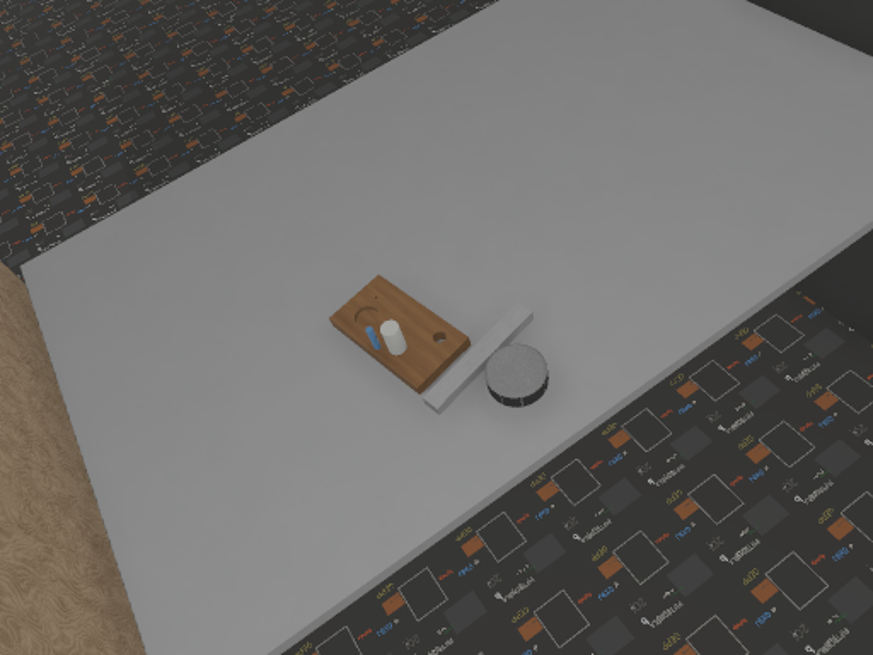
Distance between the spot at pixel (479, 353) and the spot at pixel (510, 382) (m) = 0.077
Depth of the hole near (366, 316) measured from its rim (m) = 0.008
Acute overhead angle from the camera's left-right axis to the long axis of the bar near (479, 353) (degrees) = 46
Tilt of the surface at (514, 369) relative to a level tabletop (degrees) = 0
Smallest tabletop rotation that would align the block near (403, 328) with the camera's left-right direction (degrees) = 45
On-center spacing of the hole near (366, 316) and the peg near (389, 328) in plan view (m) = 0.082
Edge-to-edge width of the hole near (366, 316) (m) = 0.038
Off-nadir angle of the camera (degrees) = 37
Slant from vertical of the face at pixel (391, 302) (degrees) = 90
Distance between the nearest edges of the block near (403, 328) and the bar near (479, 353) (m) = 0.015
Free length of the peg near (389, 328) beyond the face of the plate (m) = 0.050
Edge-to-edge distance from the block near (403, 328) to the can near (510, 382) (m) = 0.052
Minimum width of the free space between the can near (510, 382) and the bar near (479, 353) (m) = 0.008
